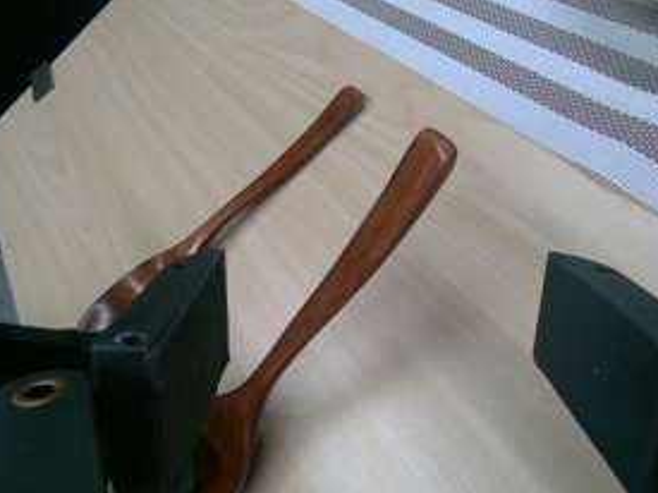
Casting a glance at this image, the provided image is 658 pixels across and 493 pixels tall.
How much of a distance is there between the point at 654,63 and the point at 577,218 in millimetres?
69

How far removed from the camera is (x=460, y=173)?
0.699ft

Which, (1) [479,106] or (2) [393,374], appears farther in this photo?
(1) [479,106]

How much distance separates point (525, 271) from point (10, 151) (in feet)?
1.344

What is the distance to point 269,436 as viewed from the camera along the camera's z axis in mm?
205

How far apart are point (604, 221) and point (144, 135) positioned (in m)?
0.272

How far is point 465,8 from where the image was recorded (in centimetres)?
25.0

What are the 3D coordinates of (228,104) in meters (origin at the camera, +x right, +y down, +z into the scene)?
(-0.059, -0.084, 0.306)

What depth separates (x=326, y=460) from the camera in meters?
0.190

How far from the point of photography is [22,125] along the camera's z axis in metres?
0.425

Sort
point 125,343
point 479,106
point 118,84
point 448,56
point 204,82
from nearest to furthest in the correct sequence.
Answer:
point 125,343 → point 479,106 → point 448,56 → point 204,82 → point 118,84

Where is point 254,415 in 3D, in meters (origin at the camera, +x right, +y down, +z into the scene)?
(-0.026, 0.060, 0.185)

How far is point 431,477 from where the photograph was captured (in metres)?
0.170

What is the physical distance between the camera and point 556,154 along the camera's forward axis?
0.646 ft

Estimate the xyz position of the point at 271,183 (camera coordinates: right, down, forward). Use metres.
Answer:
(-0.028, -0.031, 0.253)

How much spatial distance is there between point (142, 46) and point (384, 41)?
0.210 m

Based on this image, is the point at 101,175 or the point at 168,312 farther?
the point at 101,175

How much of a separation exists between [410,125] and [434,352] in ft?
0.346

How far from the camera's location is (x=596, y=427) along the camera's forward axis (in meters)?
0.081

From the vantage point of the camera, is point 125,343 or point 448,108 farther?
point 448,108

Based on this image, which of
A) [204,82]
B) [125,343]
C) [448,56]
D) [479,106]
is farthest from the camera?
[204,82]

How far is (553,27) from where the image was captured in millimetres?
221

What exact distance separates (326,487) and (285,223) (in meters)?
0.116
